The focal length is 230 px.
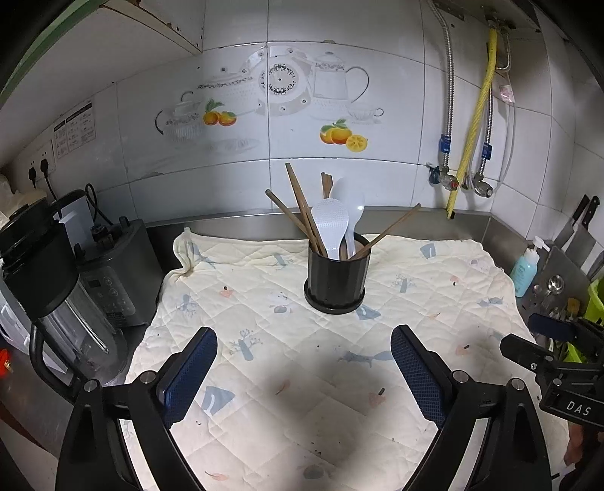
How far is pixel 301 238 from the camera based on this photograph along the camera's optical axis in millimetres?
503

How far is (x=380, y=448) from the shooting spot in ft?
0.670

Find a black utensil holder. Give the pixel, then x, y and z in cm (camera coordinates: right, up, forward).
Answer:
(336, 278), at (5.2, -2.5, 35.4)

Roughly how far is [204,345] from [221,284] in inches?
14.78

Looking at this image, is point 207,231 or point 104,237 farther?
point 207,231

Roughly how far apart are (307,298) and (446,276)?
32.8 centimetres

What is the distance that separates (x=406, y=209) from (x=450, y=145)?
0.207 metres

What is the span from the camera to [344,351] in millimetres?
332

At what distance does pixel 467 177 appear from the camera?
463 mm

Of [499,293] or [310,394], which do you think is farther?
[499,293]

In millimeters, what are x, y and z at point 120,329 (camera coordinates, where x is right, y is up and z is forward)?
(-360, -133, 343)

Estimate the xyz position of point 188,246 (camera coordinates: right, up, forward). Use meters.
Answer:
(-0.244, 0.034, 0.454)

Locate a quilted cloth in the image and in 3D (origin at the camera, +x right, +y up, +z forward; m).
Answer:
(264, 340), at (-0.059, -0.123, 0.348)

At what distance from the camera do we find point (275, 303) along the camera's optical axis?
1.358 ft

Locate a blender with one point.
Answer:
(57, 287)

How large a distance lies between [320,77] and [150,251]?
475mm

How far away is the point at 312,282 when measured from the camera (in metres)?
0.392

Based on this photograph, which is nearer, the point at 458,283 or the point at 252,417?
the point at 252,417

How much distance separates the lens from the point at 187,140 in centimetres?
37.3

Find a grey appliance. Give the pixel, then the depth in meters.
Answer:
[117, 272], 0.286 meters

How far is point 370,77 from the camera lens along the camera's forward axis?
0.337m
